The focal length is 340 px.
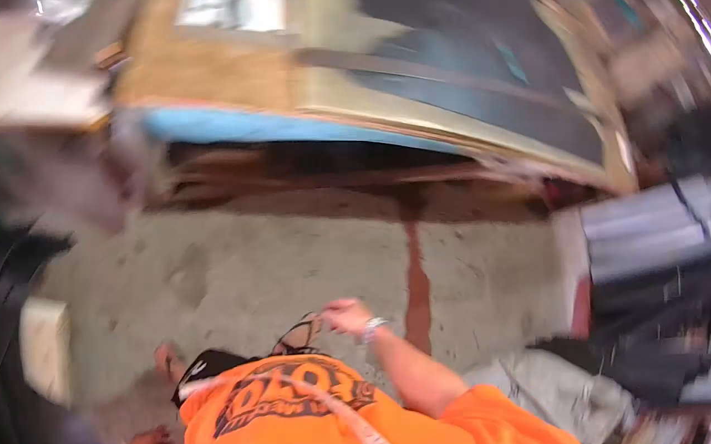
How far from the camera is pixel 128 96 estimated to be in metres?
0.516

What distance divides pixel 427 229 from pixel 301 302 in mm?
764

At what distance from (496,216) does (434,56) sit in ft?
4.547

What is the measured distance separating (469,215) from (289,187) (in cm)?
111.3

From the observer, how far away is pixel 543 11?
1367mm

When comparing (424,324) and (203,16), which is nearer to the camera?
(203,16)

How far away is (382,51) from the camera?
75.7 centimetres

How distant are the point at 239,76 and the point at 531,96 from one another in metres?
1.005

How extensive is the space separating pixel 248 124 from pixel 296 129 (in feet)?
0.351

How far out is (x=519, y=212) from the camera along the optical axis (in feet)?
6.831

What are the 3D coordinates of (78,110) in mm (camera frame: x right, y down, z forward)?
(-536, -218, 479)

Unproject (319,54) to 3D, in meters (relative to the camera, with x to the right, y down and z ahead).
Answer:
(-0.070, -0.365, 0.677)

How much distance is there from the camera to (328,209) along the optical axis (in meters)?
1.485

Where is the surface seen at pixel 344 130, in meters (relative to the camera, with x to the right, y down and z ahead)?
(-0.021, -0.199, 0.728)

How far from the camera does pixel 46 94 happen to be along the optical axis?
0.440 meters

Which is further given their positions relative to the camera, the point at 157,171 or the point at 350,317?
the point at 157,171

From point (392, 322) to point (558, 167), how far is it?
1005 millimetres

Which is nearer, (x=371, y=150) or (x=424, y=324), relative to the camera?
(x=371, y=150)

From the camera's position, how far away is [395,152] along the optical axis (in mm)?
1262

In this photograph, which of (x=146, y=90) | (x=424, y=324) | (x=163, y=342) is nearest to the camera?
(x=146, y=90)

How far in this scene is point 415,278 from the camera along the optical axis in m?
1.715

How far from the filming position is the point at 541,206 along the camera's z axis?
7.131 feet

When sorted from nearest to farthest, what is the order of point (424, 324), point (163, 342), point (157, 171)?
point (157, 171), point (163, 342), point (424, 324)
